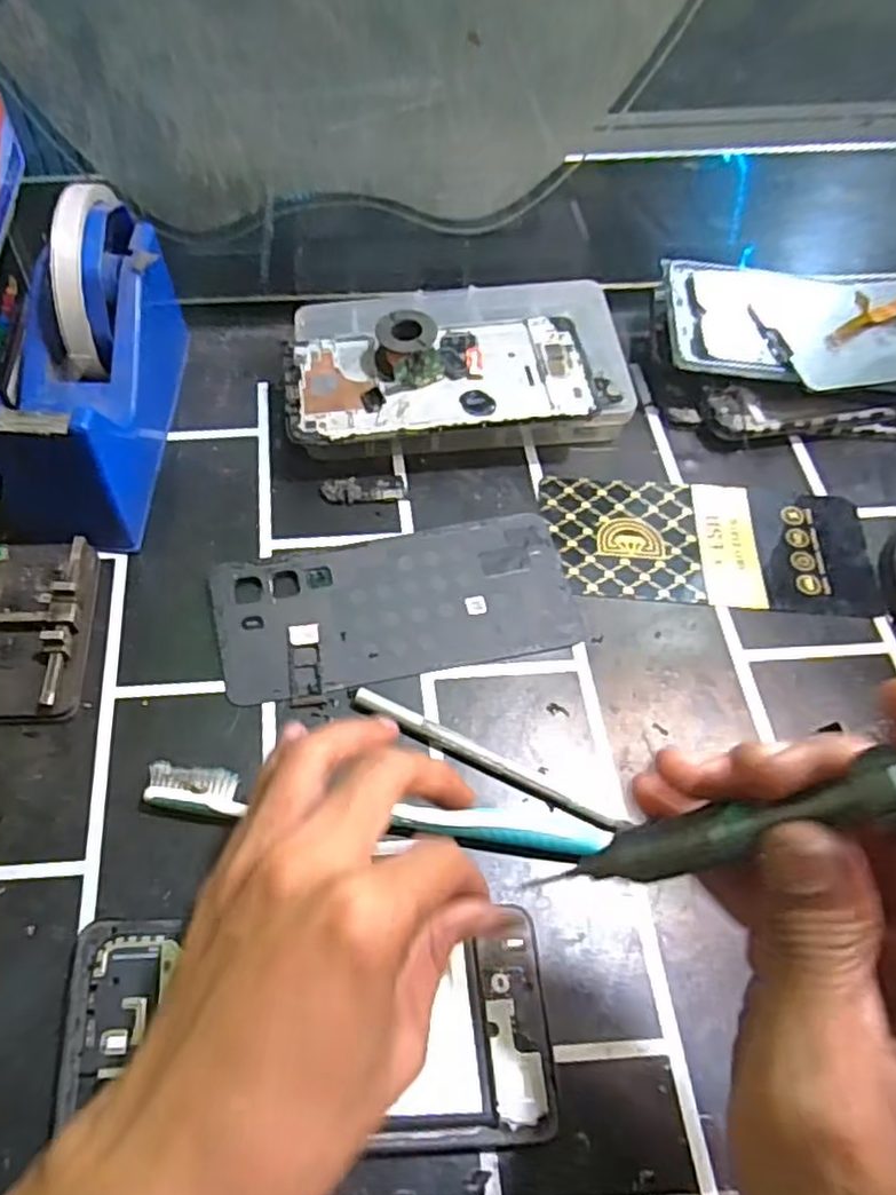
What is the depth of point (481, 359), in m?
0.382
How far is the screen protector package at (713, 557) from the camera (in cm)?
37.1
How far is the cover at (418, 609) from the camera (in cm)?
35.2
